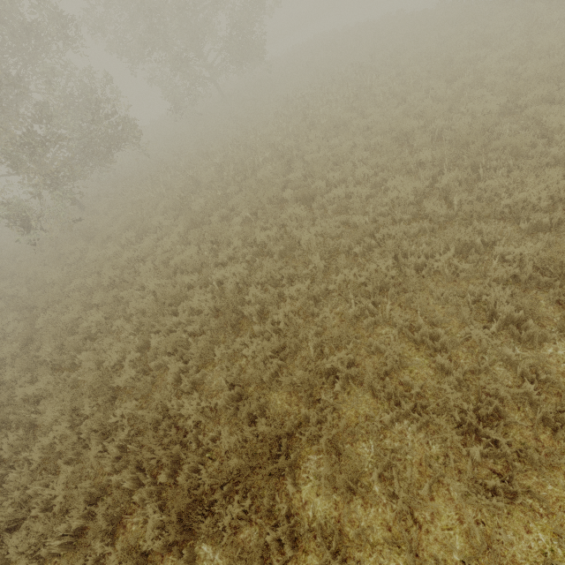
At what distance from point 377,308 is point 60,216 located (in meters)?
13.9

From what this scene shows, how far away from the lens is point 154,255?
32.6ft

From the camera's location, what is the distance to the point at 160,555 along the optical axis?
3.99 meters

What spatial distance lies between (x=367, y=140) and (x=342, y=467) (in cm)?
947

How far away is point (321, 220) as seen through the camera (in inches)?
312

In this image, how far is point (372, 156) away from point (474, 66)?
6.31 metres

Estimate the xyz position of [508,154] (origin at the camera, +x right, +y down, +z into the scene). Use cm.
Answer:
(497, -281, 622)

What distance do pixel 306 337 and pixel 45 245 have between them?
15.6 meters

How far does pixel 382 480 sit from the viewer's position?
363 centimetres

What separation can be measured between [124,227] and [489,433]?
43.7 ft

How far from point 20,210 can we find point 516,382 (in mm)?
18122

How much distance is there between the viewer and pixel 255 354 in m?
5.22

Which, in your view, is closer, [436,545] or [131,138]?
[436,545]

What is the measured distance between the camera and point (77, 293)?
9.72 meters

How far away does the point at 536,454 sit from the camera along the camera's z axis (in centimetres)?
296

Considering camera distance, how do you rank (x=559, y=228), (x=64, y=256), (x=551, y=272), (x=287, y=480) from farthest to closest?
(x=64, y=256)
(x=559, y=228)
(x=551, y=272)
(x=287, y=480)

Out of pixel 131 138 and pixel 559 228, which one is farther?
pixel 131 138

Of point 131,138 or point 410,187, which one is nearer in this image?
point 410,187

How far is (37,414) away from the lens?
645cm

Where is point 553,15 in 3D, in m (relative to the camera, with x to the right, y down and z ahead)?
(9.74, -9.61, 10.16)

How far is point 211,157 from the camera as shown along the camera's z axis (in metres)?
13.3

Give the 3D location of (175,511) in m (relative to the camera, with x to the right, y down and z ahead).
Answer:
(-1.54, 3.28, 4.05)

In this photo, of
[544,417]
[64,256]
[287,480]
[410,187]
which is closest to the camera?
[544,417]
